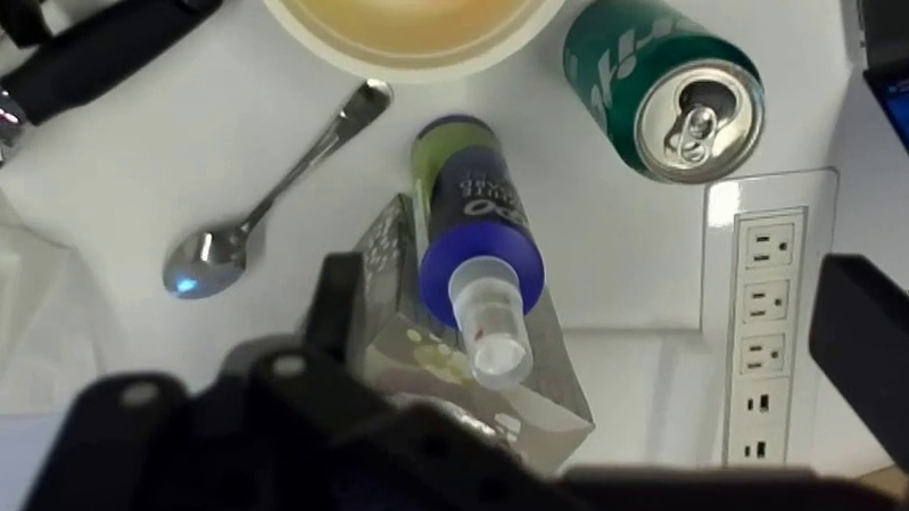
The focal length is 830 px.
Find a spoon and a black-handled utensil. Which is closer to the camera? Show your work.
Spoon: at (204, 269), depth ≈ 47.2 cm
Black-handled utensil: at (88, 60), depth ≈ 40.6 cm
Depths: 40.6 < 47.2
Answer: black-handled utensil
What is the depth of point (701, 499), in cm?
9.3
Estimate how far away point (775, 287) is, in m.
0.51
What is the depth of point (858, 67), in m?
0.46
